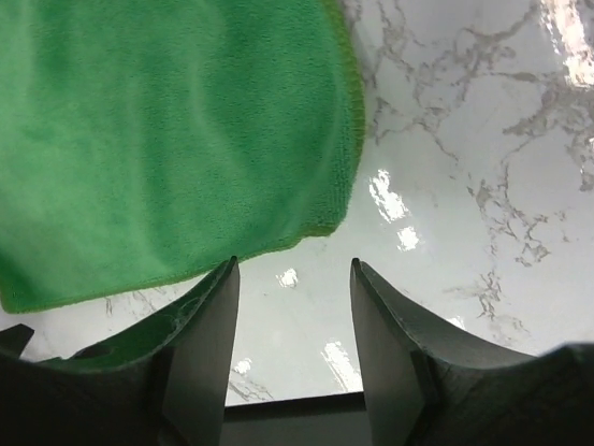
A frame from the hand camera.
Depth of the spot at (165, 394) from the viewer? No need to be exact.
Approximately 7cm
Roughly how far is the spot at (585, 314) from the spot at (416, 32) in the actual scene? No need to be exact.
Approximately 13cm
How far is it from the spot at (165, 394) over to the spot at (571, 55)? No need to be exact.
Approximately 15cm
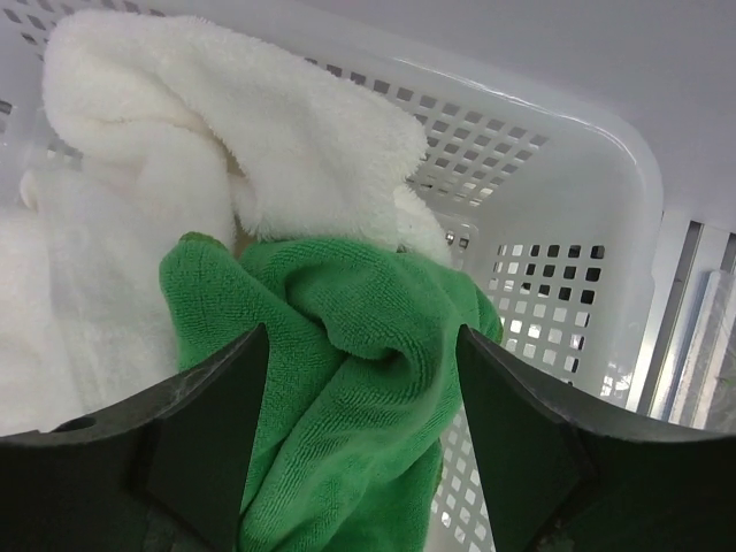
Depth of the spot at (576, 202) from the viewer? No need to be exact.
Approximately 20cm
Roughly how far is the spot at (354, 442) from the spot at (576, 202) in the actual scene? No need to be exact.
Approximately 14cm
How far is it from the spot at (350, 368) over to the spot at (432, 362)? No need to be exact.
Approximately 3cm
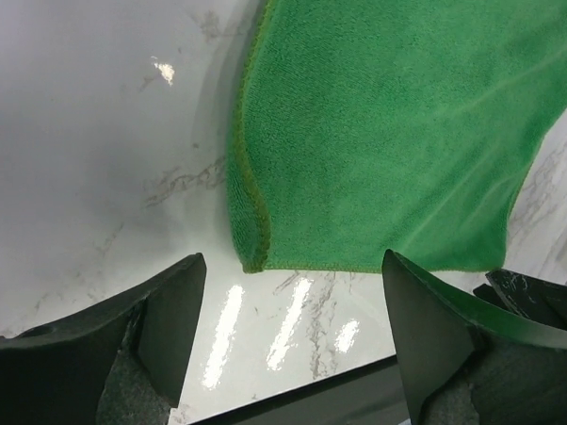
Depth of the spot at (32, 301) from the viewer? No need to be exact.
Approximately 13cm
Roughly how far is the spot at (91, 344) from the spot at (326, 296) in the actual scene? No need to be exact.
Approximately 18cm
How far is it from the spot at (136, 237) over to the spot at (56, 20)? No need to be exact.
Approximately 8cm
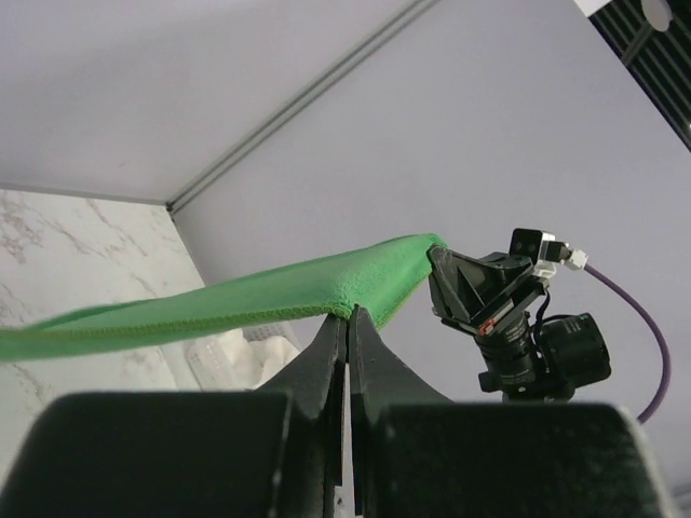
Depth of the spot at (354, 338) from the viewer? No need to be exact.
Approximately 11cm
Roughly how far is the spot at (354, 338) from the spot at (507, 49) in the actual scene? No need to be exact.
Approximately 86cm
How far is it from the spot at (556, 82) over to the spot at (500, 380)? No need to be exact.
Approximately 59cm
